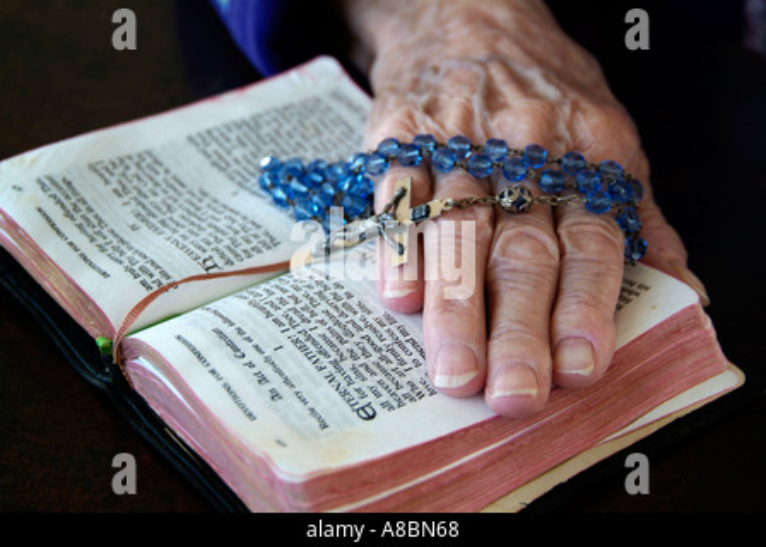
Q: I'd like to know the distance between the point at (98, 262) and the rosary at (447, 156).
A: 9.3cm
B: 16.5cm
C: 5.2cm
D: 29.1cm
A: A
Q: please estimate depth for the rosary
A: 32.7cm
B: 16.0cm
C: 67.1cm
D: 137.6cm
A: A
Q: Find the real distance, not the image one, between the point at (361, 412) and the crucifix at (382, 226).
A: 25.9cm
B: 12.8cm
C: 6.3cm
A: C
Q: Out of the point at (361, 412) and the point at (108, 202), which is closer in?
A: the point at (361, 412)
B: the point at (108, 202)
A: A
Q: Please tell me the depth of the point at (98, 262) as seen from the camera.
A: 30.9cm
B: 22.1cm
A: A
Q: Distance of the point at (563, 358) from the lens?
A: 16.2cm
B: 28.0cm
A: B
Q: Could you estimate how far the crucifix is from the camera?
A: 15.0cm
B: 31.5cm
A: B
